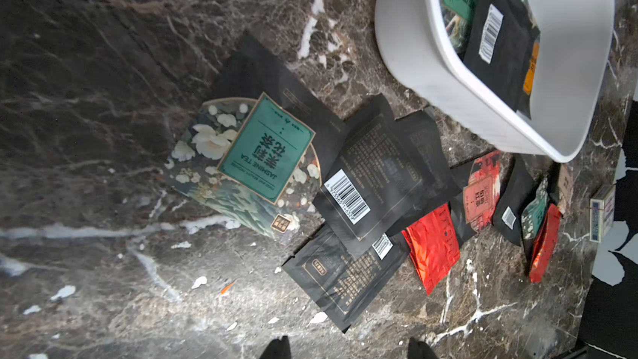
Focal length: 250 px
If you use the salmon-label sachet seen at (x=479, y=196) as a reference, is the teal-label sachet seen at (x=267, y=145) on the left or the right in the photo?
Left
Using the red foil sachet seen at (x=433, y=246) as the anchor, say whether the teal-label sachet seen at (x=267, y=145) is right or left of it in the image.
Left
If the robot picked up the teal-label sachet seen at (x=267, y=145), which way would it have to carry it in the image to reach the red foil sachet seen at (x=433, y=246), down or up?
Down
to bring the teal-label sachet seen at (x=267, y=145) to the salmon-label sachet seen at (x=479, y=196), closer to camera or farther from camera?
Farther
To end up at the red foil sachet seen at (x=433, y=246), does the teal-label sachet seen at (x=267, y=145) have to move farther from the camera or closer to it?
Farther
